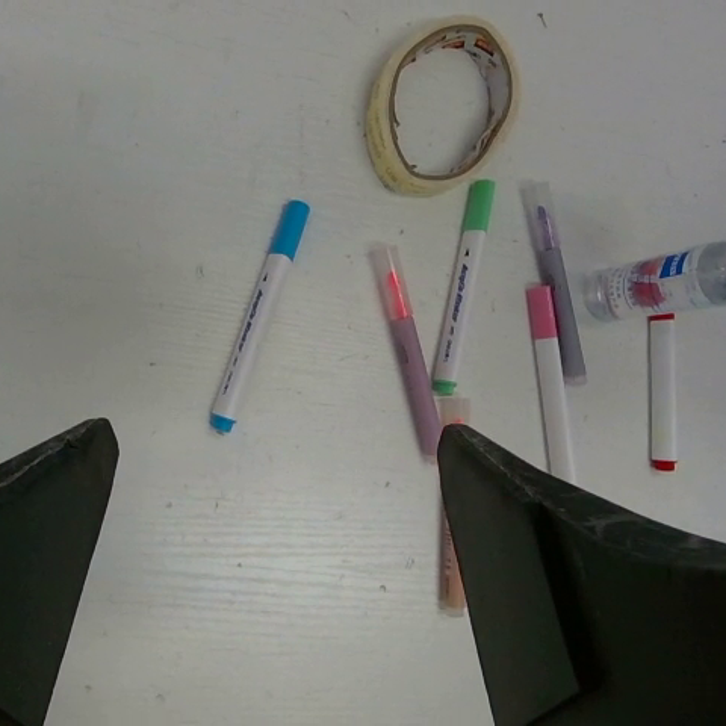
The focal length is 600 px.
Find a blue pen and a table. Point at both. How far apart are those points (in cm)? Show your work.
Blue pen: pixel (259, 315), depth ~ 29.9 cm
Table: pixel (5, 182), depth ~ 27.6 cm
Gap across the image ~ 13.3 cm
Depth gap = 29.9 - 27.6 = 2.3 cm
Distance = sqrt(gap across the image**2 + depth gap**2) = sqrt(13.3**2 + 2.3**2) = 13.5 cm
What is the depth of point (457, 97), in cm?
33.8
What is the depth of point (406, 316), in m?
0.314
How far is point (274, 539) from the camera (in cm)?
30.4
